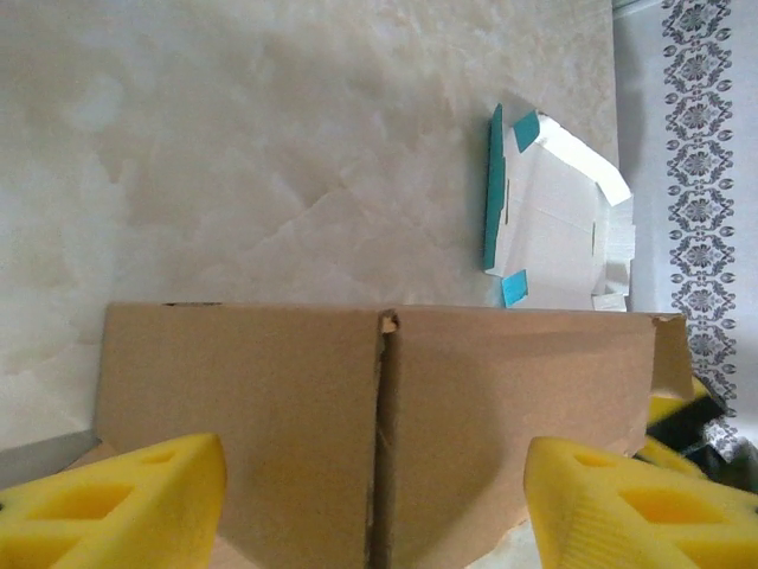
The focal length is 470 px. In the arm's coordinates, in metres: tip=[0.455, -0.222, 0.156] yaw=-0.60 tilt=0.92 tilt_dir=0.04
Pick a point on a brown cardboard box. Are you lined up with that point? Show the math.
Brown cardboard box: at (454, 388)
Spot straight below the gripper: (375, 458)
Offset right in the image: about 0.008 m
Offset up in the image: about 0.015 m
Image right, in the arm's axes = (cos(yaw), sin(yaw)) = (cos(-0.60), sin(-0.60)) = (0.825, -0.565)
Image up, in the arm's axes = (-sin(yaw), cos(yaw)) = (0.565, 0.825)
Move = offset right * image right + offset up * image up = 0.008 * (0.825, -0.565) + 0.015 * (0.565, 0.825) = (0.015, 0.008) m
Goal = tip + move = (0.455, -0.222) + (0.015, 0.008) = (0.470, -0.214) m
Length of the move = sqrt(0.015^2 + 0.008^2) = 0.017 m
Lined up (within 0.02 m)? 0.017 < 0.02, so yes
